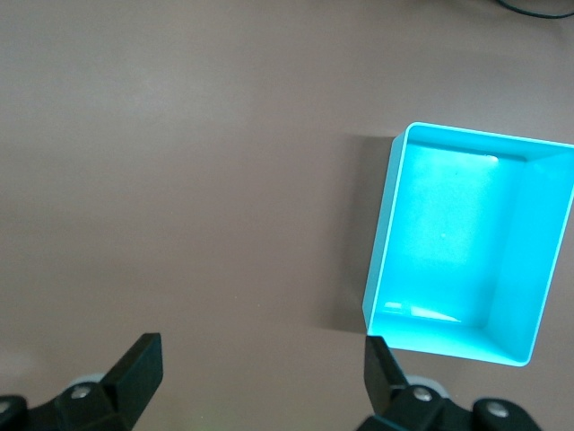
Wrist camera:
1. At what distance from the camera does point (500, 355) appear, in m? Digits only.
0.518
2. What distance is point (209, 140) from the camera at, in m? Digits only.
0.572
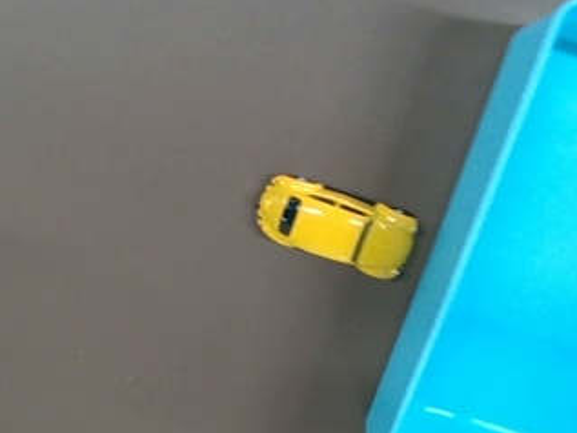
3. At what distance from the camera does point (483, 428) appear, in m? Digits only.
0.530
4. What distance is point (317, 228) from the camera at, in m? Digits only.
0.466
